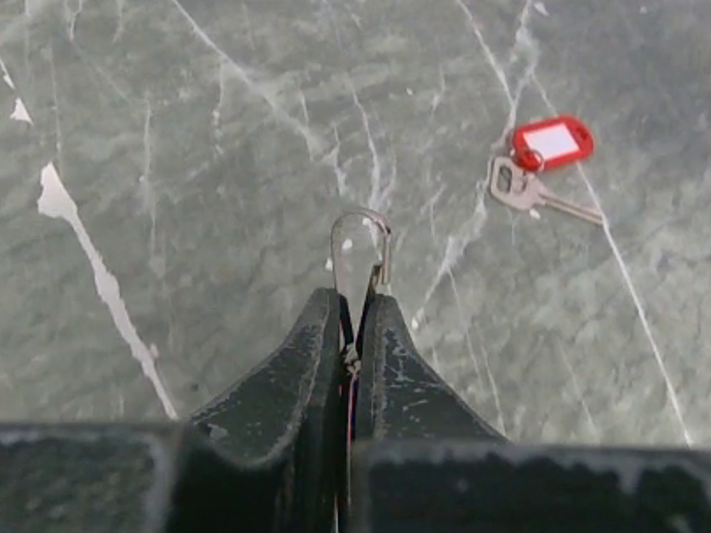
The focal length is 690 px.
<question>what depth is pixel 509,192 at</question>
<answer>Depth: 28.0 cm.</answer>
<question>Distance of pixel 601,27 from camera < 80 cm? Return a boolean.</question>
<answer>true</answer>
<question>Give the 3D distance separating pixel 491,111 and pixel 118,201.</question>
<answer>Approximately 16.4 cm.</answer>
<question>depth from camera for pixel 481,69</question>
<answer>Looks like 31.6 cm.</answer>
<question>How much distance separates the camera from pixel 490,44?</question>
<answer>I'd say 32.7 cm.</answer>
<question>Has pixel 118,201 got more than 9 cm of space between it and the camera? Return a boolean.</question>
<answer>true</answer>
